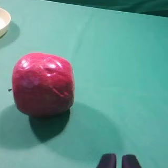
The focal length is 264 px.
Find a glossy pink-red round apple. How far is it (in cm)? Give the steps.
Position in the image: (42, 85)
Edge pixels: (41, 116), (45, 53)
Apparent size = sqrt((45 - 41)^2 + (116 - 53)^2) = 63 px
Physical size ≈ 7.5 cm
Depth = focal length * physical size / apparent size = 264 * 7.5 / 63 = 31.4 cm
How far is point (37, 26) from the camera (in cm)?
56.1
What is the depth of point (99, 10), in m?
0.68
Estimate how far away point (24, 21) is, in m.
0.58
